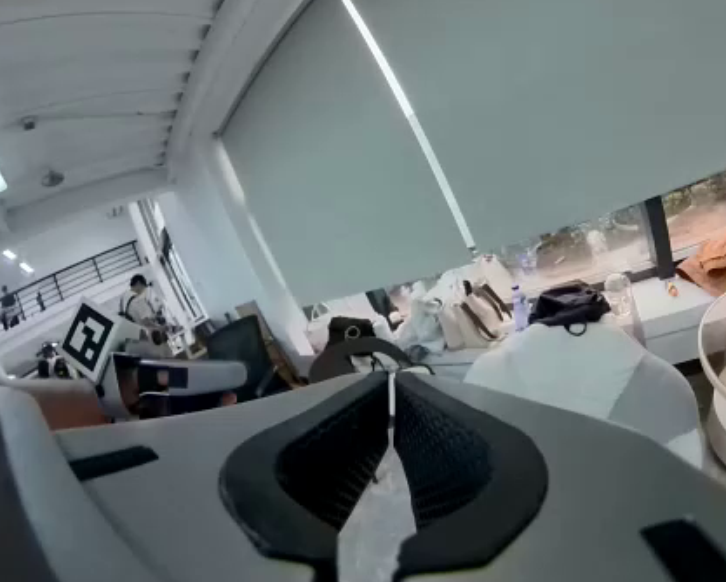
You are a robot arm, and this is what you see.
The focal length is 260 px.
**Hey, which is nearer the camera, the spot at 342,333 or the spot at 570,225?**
spot at 570,225

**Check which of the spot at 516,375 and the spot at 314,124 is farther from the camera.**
spot at 314,124

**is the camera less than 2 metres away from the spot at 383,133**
Yes

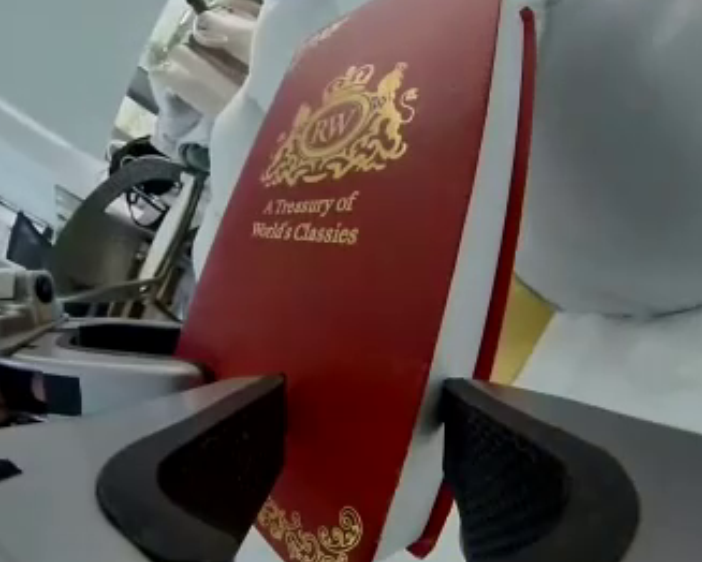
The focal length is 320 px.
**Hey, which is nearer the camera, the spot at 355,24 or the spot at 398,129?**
spot at 398,129

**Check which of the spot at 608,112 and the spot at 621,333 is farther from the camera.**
spot at 621,333

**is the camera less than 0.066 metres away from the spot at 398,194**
No

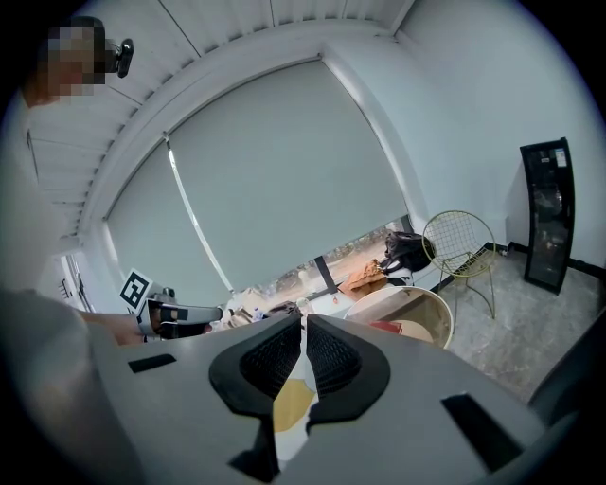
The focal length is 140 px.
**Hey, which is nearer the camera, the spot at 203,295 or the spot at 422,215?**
spot at 422,215

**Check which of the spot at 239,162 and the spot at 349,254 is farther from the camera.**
spot at 349,254

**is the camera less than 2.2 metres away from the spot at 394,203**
Yes

